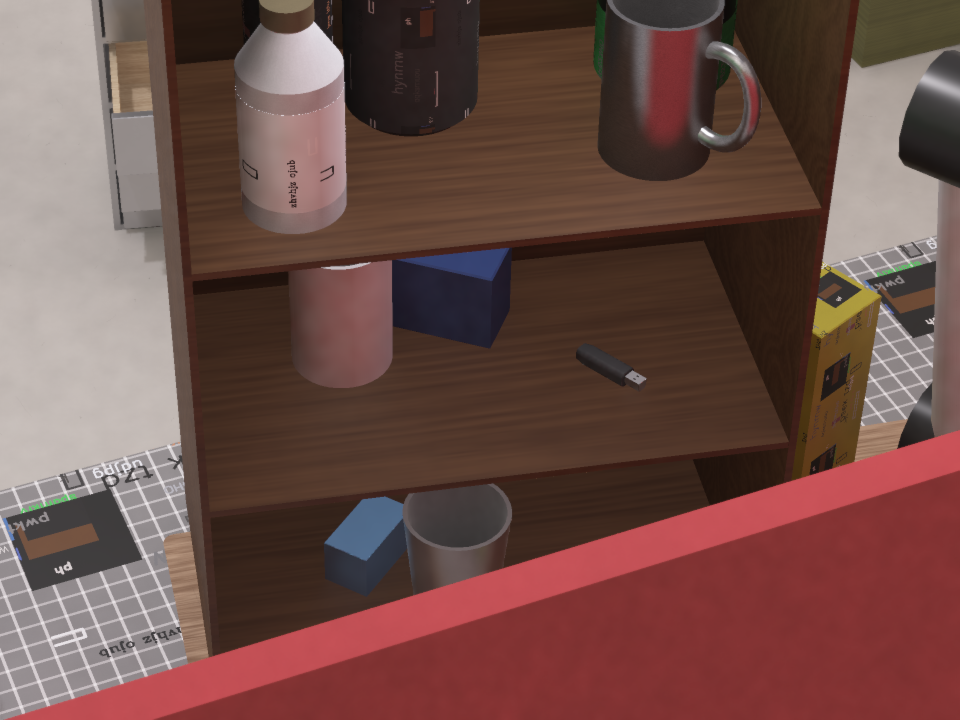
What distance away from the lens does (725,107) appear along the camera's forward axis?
1.501 meters

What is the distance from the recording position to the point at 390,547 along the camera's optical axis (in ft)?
5.585

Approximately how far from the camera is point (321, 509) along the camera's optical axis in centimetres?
176.0

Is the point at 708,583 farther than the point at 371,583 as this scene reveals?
No

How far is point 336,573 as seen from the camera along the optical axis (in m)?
1.697

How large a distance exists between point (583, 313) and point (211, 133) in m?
0.307

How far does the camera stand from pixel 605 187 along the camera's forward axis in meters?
1.436

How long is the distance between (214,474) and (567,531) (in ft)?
1.082

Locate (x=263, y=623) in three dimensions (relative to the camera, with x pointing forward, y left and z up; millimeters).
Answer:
(1675, 149, -181)

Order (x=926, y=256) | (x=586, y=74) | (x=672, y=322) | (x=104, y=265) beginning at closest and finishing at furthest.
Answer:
(x=586, y=74) → (x=672, y=322) → (x=926, y=256) → (x=104, y=265)

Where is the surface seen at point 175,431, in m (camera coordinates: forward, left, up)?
(2.786, 0.349, -0.082)

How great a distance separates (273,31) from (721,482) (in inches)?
22.07

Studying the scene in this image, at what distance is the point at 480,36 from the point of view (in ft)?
5.101

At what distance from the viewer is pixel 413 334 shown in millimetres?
1621

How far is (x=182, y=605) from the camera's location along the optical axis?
66.65 inches

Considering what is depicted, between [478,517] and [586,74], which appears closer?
[586,74]

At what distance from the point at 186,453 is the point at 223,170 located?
0.269 meters

